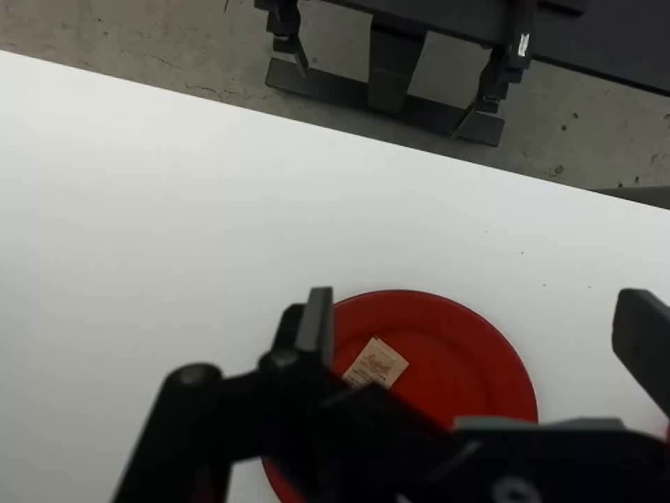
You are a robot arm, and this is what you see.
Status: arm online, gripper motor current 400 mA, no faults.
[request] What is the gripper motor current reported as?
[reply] 400 mA
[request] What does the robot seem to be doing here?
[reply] Possibly handling a small packet on a plate
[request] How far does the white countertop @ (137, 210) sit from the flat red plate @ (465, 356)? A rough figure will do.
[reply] Approx. 34 cm.
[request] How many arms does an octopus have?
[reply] Eight
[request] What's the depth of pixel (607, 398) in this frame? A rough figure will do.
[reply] Approx. 47 cm.
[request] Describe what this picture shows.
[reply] A dark gripper hangs over a white table with a round red plate holding a small tan packet, and black equipment stands on the grey floor beyond the table.
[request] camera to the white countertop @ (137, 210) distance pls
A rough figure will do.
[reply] Approx. 50 cm.
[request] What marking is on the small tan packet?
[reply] Dark printed lettering
